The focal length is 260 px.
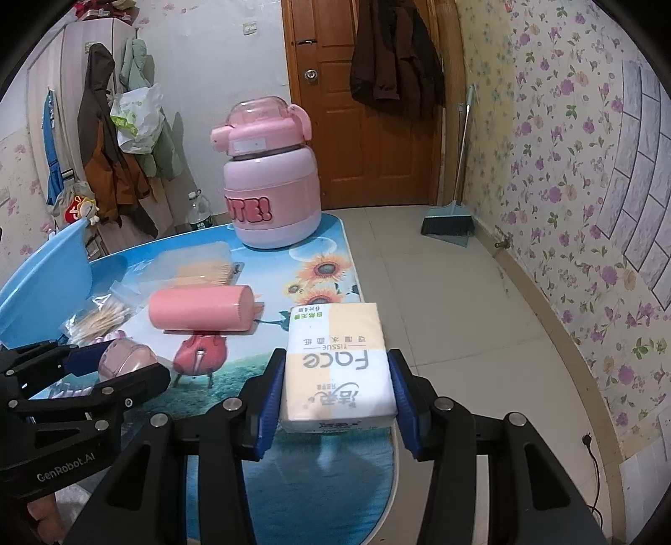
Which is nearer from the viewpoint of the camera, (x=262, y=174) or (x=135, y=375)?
(x=135, y=375)

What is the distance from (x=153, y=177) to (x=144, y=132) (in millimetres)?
483

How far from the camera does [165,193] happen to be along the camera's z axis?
1451 millimetres

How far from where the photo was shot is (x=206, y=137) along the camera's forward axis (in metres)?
1.263

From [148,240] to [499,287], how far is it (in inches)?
76.23

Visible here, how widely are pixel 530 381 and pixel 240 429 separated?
923 mm

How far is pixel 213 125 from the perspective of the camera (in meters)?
1.219

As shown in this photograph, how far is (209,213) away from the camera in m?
1.550

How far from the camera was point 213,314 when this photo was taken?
166 mm

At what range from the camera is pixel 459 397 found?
0.654m

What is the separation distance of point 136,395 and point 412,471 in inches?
25.89

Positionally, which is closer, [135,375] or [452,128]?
[135,375]

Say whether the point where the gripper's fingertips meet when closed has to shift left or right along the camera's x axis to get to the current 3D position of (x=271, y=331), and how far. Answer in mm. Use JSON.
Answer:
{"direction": "left", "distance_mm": 48}

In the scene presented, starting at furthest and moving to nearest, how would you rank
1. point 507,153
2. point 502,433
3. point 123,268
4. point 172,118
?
point 172,118
point 507,153
point 123,268
point 502,433

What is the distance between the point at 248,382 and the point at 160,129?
1.538 m

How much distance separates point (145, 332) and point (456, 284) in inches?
42.99

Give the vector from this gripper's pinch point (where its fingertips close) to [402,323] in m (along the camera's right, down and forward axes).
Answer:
(0.239, 0.090, 0.770)

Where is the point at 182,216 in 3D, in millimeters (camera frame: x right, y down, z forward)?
(-1131, -521, 1592)

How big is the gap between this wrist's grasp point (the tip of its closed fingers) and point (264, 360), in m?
0.058

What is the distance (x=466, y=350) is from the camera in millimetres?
775

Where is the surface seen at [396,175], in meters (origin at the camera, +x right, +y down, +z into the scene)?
(0.389, -0.725, 1.512)

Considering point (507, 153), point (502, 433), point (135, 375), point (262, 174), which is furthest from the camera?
point (507, 153)

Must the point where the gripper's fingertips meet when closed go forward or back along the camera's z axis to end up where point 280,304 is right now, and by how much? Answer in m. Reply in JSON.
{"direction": "forward", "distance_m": 0.073}

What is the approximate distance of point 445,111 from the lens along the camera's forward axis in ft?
3.847

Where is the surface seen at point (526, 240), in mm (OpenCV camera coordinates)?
(826, -206, 877)

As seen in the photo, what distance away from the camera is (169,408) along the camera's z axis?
128 millimetres
